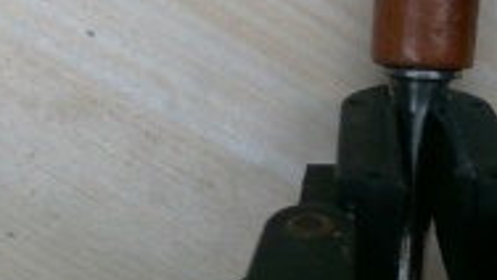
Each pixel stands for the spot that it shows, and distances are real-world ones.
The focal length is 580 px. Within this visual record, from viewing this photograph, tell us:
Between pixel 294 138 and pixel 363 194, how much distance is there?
0.042m

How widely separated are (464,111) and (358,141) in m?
0.017

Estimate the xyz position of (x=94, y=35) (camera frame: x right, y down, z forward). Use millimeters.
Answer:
(-29, -20, 116)

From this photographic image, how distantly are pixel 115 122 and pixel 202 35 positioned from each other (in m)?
0.024

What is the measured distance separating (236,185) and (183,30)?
1.25 inches

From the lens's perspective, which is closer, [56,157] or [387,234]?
[387,234]

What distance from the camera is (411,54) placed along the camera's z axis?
78 millimetres

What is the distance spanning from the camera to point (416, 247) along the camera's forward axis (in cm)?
8.5

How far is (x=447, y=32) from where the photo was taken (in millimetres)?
76

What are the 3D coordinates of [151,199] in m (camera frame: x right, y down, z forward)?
(-0.018, 0.011, 0.120)

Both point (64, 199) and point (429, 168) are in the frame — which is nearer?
point (429, 168)

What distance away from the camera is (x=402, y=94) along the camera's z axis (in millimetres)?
83

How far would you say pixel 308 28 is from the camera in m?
0.108

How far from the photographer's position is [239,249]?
11.9 cm

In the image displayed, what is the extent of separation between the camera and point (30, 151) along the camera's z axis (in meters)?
0.122

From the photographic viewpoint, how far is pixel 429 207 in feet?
0.281

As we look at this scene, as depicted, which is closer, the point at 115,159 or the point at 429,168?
the point at 429,168

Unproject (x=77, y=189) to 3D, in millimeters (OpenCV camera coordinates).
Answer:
(-32, 9, 122)

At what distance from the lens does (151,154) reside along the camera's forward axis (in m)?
0.118

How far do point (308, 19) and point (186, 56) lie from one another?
2.4cm

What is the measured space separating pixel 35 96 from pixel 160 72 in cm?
2.5
